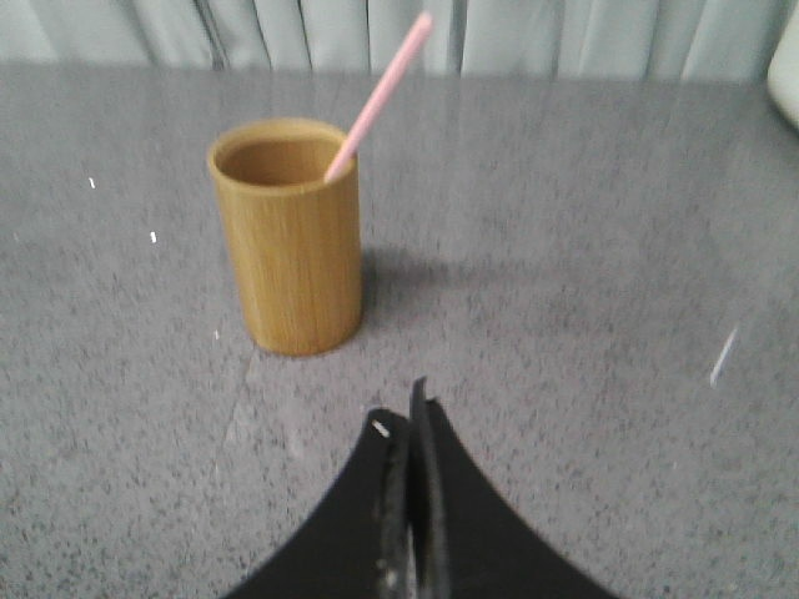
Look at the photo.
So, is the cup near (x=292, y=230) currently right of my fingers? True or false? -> false
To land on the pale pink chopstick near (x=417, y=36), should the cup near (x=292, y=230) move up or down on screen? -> up
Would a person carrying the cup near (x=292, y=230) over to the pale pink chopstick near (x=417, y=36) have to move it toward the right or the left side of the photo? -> right
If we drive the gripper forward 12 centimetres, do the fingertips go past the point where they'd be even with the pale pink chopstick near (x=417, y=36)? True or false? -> false
